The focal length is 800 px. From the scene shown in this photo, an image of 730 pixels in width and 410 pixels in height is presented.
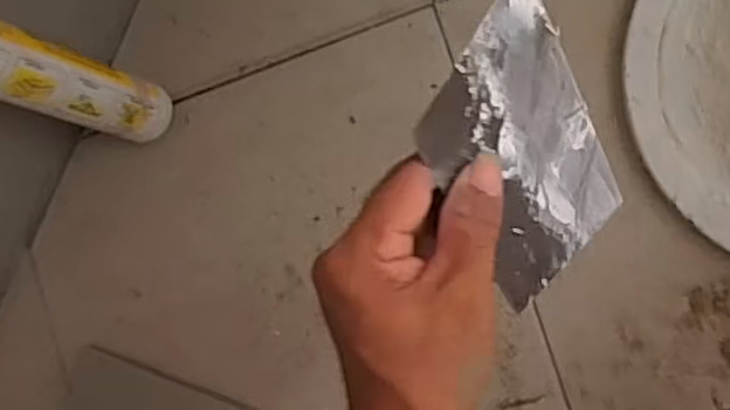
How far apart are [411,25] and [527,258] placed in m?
0.33

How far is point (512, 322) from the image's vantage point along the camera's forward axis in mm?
627

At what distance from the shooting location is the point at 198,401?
73.2 cm

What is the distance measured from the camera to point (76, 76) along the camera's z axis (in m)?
0.62

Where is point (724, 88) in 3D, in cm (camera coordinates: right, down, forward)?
(26.3, -8.4, 54.4)

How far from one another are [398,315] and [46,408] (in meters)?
0.56

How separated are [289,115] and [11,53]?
8.37 inches

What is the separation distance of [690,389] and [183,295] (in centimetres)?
42.4

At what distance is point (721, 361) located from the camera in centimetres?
57.8

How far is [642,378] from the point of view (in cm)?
59.9

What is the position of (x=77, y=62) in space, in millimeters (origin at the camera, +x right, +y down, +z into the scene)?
(-202, -105, 622)

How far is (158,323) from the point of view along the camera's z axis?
730 millimetres

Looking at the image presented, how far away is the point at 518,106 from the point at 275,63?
0.38 metres

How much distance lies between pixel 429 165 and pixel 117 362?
498 millimetres

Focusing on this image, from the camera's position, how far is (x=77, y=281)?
751 millimetres

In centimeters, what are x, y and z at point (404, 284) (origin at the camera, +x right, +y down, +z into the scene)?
(1.7, 3.0, 31.8)

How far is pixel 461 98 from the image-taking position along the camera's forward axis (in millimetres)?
336

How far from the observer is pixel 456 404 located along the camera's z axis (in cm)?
31.9
